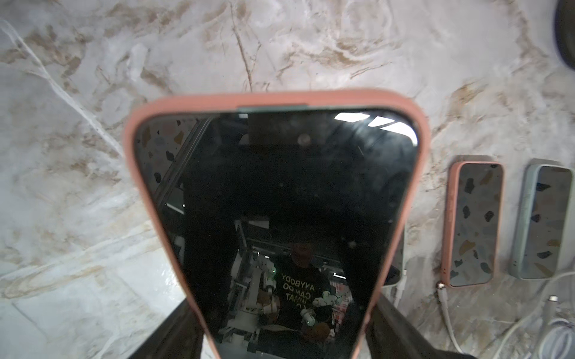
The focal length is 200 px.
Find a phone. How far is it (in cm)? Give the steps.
Pixel: (476, 178)
Edge pixels: (466, 285), (477, 161)
Size in the image = sqrt((477 - 466)^2 + (285 - 161)^2) = 124 px
Physical size: about 14.6 cm
Depth = focal length * physical size / size in the image = 200 * 14.6 / 124 = 23.5 cm
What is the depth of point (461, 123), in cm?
24.7
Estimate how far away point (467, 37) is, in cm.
24.0
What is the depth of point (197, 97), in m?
0.18
